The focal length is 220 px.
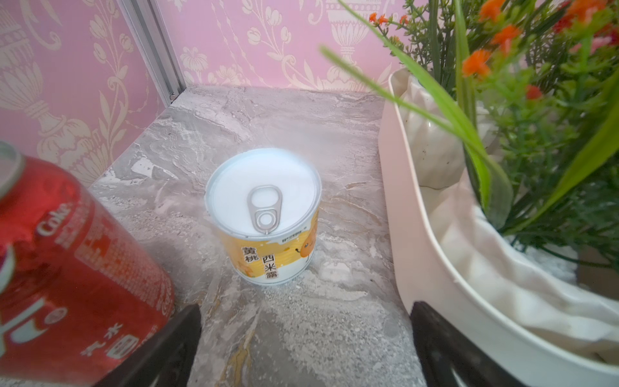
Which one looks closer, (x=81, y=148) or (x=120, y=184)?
(x=120, y=184)

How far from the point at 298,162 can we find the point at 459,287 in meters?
0.11

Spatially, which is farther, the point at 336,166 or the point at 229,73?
the point at 229,73

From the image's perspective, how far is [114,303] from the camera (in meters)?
0.10

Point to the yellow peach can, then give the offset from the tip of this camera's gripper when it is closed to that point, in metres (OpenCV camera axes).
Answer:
[264,214], offset (-0.025, -0.037, 0.034)

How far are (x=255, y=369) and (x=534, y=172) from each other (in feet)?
0.54

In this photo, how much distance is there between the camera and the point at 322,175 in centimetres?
23.8

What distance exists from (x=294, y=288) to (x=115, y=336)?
99mm

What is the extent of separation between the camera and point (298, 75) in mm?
397

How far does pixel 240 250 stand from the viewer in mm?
127

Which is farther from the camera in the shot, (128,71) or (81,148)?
(128,71)

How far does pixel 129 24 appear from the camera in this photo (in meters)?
0.33

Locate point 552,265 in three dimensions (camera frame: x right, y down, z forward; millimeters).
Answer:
(113, 33, 100)

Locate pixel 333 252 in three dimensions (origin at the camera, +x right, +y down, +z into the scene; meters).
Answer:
(0.022, 0.048, 0.179)

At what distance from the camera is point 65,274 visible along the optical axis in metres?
0.08

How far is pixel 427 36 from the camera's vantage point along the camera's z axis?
0.601 feet

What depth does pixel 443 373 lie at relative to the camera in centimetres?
8.0

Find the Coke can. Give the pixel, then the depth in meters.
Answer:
(77, 268), 0.081 meters

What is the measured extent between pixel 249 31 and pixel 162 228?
12.70 inches
